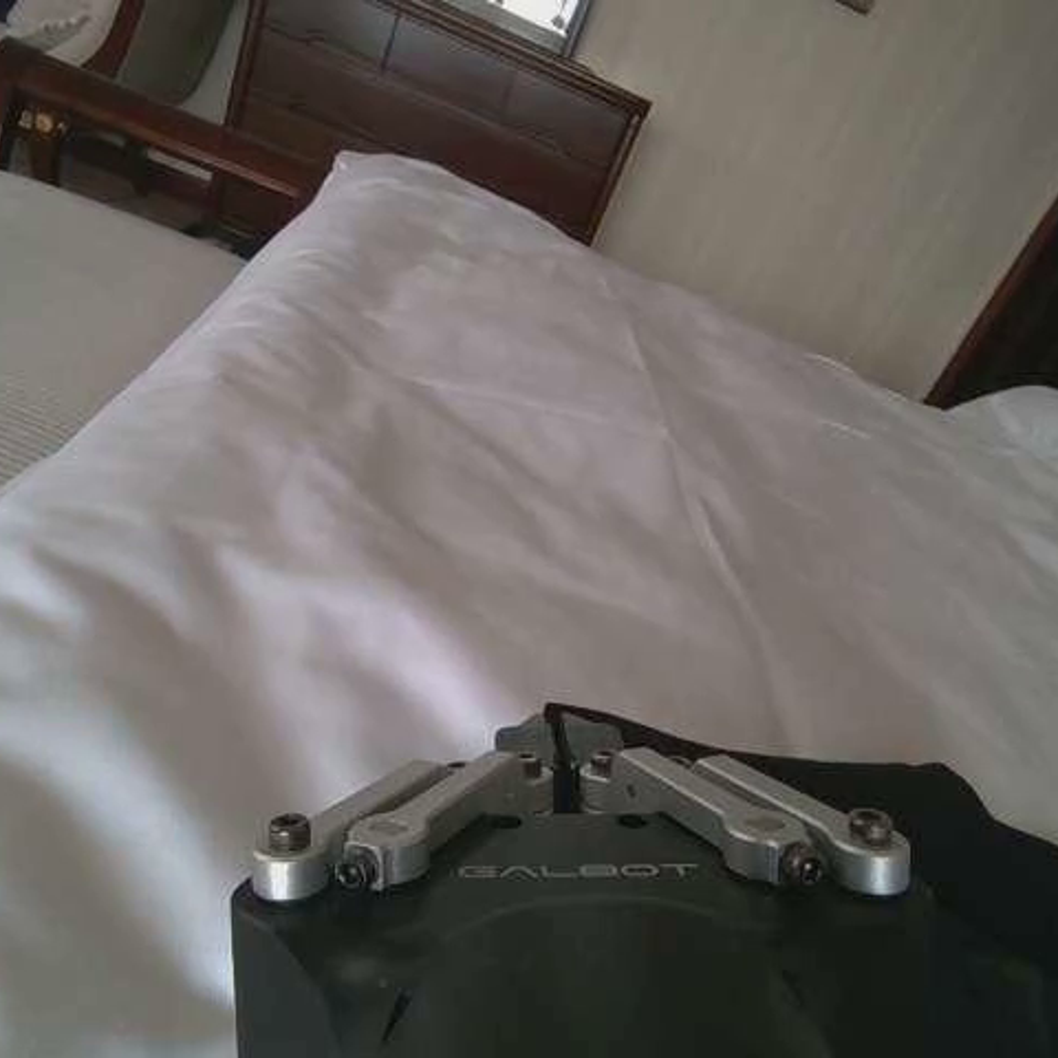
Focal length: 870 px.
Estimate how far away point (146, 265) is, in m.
1.038
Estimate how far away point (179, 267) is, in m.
1.079
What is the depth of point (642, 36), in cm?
285.9
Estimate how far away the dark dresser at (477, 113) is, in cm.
249.1
